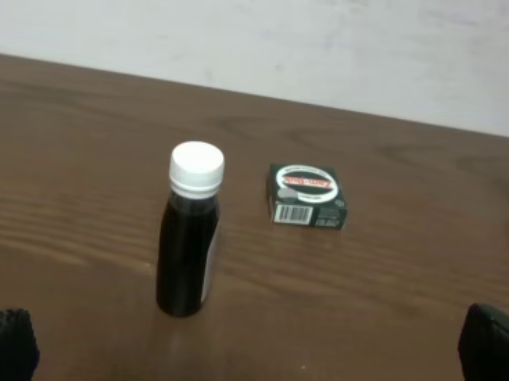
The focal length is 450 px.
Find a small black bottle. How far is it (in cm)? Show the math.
Position in the image: (189, 226)
Edges: (162, 226), (217, 231)
Span in pixels = sqrt((217 - 162)**2 + (231 - 226)**2) = 55 px
Actual span ~ 3.3 cm
Depth = focal length * actual span / span in pixels = 450 * 3.3 / 55 = 27.0 cm
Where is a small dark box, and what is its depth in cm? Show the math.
Position in the image: (307, 200)
Edges: (267, 191), (342, 199)
Span in pixels = sqrt((342 - 267)**2 + (199 - 191)**2) = 75 px
Actual span ~ 6.5 cm
Depth = focal length * actual span / span in pixels = 450 * 6.5 / 75 = 39.0 cm
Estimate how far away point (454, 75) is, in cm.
57.6
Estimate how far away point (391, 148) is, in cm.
53.9
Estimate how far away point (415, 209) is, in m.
0.439
